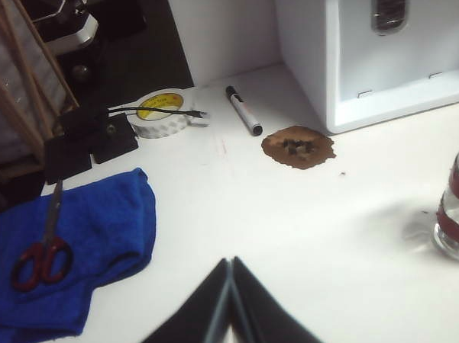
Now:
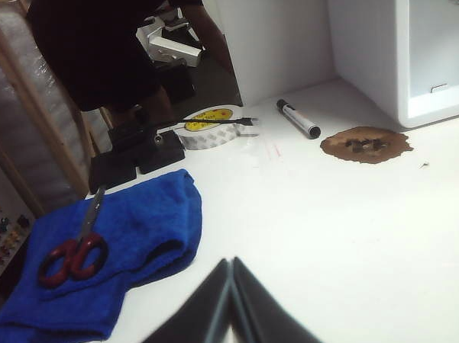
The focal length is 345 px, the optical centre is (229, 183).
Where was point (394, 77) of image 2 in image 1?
[324, 90]
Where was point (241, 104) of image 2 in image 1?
[192, 84]
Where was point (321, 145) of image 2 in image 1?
[262, 144]
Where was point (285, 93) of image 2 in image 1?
[234, 75]
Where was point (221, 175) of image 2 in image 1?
[173, 171]
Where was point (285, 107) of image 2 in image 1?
[233, 96]
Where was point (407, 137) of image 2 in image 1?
[333, 142]
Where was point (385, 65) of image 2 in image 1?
[318, 76]
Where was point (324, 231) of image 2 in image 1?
[258, 236]
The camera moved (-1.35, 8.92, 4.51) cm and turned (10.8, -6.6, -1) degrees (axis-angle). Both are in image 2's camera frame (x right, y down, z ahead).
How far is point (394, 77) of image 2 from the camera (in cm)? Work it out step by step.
Same point in image 1: (324, 90)
Lens distortion: small
Without the rotation = (324, 90) rotated by (-10.8, 6.6, 1) degrees = (366, 157)
Parallax in y = 157 - 77 = 80 px
Pixels from centre = 157 - 183 = -26 px
Depth = (focal length * move down - pixels from centre * move ahead) / parallax = (345 * 8.92 - (-26) * 4.51) / 80 = (3077.4 - (-117.26)) / 80 = 3194.66 / 80 = 39.9 cm
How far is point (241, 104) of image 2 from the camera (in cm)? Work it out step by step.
Same point in image 1: (192, 84)
Lens distortion: small
Without the rotation = (192, 84) rotated by (-10.8, 6.6, 1) degrees = (234, 152)
Parallax in y = 152 - 104 = 48 px
Pixels from centre = 152 - 183 = -31 px
Depth = (focal length * move down - pixels from centre * move ahead) / parallax = (345 * 8.92 - (-31) * 4.51) / 48 = (3077.4 - (-139.81)) / 48 = 3217.21 / 48 = 67.0 cm
